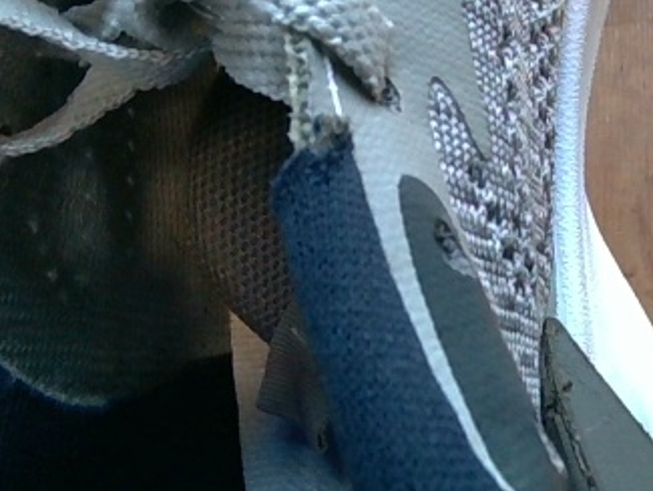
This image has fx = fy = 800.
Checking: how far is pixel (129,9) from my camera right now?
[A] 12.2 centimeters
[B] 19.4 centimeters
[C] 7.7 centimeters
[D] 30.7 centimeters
C
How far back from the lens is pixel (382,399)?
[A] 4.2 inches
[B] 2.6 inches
B
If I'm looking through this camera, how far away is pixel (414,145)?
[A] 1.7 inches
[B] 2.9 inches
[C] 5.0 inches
B
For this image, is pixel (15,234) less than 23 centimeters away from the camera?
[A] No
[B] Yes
B
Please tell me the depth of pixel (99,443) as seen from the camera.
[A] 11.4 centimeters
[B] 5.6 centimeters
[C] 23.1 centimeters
A
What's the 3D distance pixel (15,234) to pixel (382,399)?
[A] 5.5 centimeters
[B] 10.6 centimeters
A
